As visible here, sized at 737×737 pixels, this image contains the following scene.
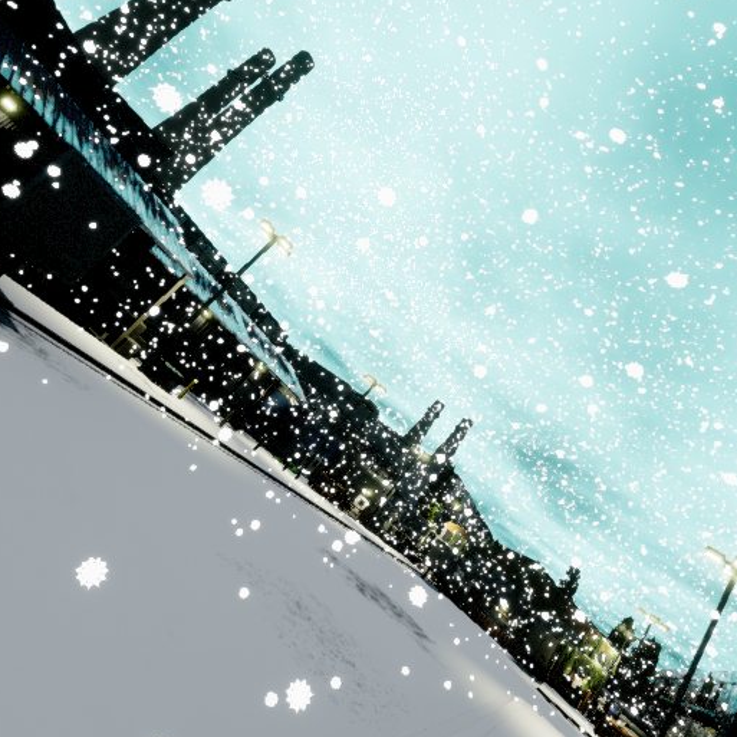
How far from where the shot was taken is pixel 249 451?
94.5 feet

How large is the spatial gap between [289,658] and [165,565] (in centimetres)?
248

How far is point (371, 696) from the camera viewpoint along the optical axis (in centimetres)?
904

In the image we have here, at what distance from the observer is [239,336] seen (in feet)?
126

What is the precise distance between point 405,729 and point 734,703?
858cm

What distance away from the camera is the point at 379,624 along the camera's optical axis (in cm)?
1514

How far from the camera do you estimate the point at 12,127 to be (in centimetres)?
2277

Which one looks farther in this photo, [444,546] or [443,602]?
[444,546]

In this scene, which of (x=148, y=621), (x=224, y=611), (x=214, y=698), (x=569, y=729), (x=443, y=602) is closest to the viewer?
(x=214, y=698)

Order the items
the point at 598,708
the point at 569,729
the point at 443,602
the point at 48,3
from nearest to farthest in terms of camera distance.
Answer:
the point at 48,3 → the point at 569,729 → the point at 443,602 → the point at 598,708

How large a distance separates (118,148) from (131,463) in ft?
76.4

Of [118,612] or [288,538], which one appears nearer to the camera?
[118,612]

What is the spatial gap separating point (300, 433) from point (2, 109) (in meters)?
33.8

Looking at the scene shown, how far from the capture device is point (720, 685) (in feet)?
134

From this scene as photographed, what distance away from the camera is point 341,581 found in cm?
1655

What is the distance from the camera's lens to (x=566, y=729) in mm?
28433

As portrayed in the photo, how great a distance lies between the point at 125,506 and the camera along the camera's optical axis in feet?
26.9

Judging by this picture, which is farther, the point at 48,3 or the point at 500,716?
the point at 48,3

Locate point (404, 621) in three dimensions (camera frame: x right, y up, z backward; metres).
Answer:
(1.48, -9.95, -18.99)

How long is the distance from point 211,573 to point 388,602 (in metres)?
13.7

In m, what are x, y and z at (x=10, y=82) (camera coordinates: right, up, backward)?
(-13.73, 11.07, -17.70)

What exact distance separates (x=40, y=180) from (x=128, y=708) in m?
12.7

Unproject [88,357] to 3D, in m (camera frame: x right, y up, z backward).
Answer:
(-9.73, 0.49, -16.60)
